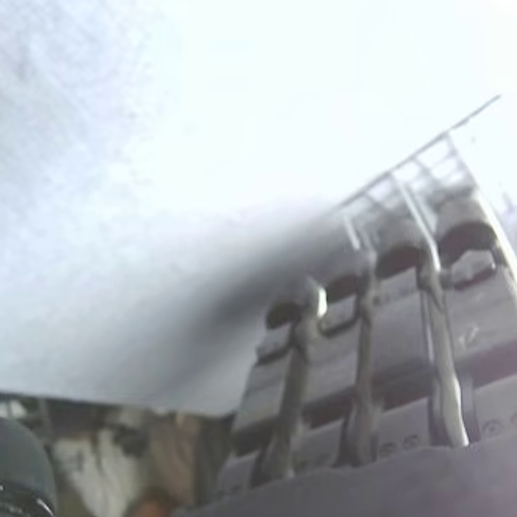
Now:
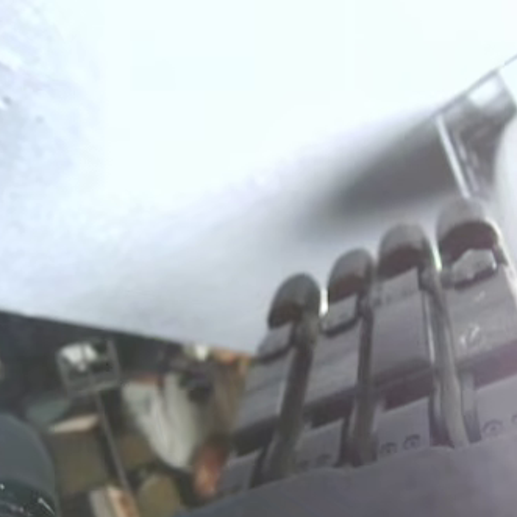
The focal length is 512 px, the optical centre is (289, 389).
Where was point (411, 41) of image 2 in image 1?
[308, 157]
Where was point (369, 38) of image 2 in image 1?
[270, 155]
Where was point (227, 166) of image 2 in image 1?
[149, 254]
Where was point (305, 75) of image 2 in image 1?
[216, 184]
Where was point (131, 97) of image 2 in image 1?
[56, 203]
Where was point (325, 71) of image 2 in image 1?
[234, 180]
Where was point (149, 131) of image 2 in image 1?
[73, 229]
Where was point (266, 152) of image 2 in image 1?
[186, 242]
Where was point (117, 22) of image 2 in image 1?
[42, 148]
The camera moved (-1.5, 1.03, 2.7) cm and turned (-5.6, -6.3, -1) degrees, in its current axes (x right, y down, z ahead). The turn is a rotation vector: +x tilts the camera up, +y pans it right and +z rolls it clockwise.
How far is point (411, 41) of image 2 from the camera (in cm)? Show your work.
Same point in image 1: (308, 157)
Lens distortion: small
Corrected for the turn = (308, 157) rotated by (5.6, 6.3, 1) degrees = (372, 92)
Parallax in y = 92 - 41 = 51 px
Pixels from centre = 92 - 389 = -297 px
Depth = (focal length * move down - pixels from centre * move ahead) / parallax = (512 * 1.03 - (-297) * 2.7) / 51 = (527.36 - (-801.9)) / 51 = 1329.26 / 51 = 26.1 cm
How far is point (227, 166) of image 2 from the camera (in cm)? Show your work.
Same point in image 1: (149, 254)
Lens distortion: small
Corrected for the turn = (149, 254) rotated by (5.6, 6.3, 1) degrees = (207, 201)
Parallax in y = 201 - 166 = 35 px
Pixels from centre = 201 - 389 = -188 px
Depth = (focal length * move down - pixels from centre * move ahead) / parallax = (512 * 1.03 - (-188) * 2.7) / 35 = (527.36 - (-507.6)) / 35 = 1034.96 / 35 = 29.6 cm
